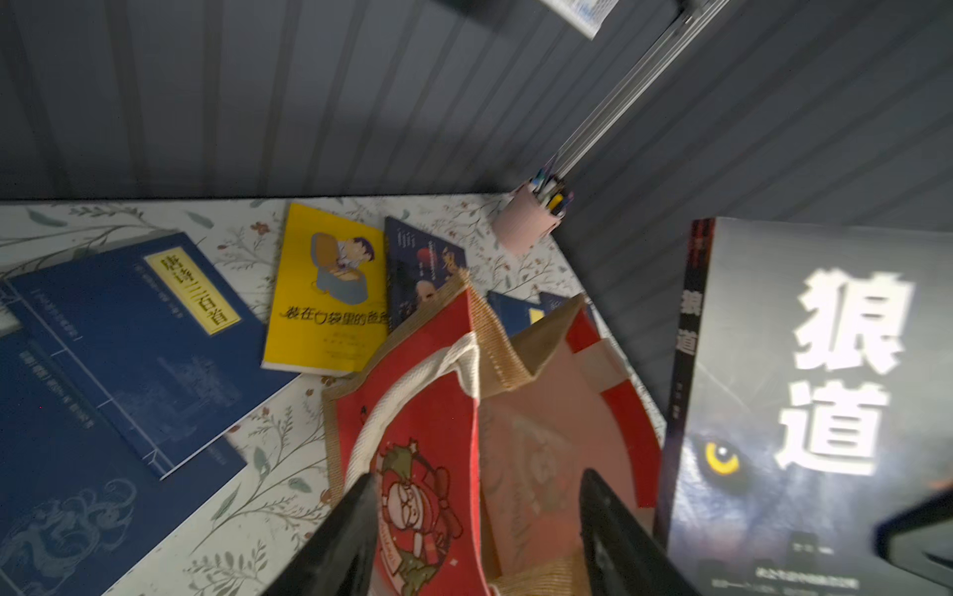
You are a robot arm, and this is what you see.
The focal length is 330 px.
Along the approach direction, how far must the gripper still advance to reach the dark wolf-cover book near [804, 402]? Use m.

The along-axis distance from the fingertips to the dark wolf-cover book near [804, 402] works out to 0.046m.

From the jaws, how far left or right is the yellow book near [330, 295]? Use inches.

To line the gripper up with the yellow book near [330, 295], it needs to move 6.9in left.

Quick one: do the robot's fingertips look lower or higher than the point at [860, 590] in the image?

In the image, the robot's fingertips appear higher than the point at [860, 590].

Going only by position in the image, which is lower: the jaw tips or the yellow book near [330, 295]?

In the image, the jaw tips appear lower than the yellow book near [330, 295].

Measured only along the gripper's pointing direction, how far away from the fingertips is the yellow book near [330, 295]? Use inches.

The remaining forward travel before the fingers are even with the yellow book near [330, 295] is 11.7in.

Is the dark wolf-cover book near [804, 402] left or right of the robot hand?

To center on the dark wolf-cover book near [804, 402], the arm must translate right.

